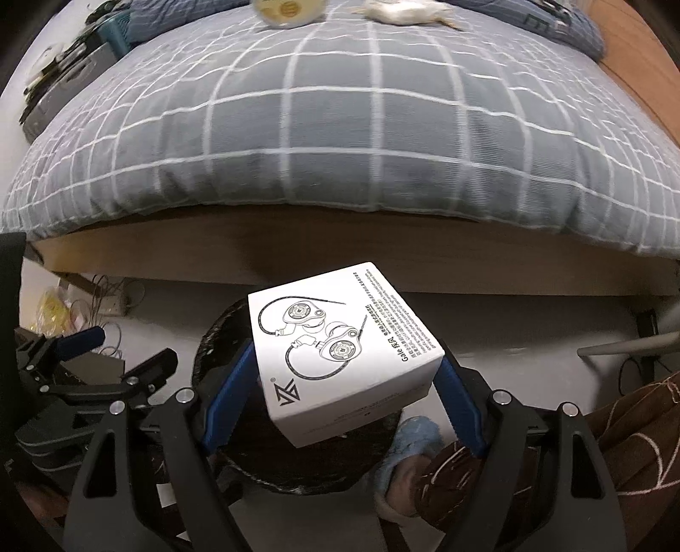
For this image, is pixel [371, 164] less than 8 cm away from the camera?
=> no
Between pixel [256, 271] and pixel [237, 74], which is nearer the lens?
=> pixel [237, 74]
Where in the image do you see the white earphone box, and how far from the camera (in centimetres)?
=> [344, 352], 9.7 cm
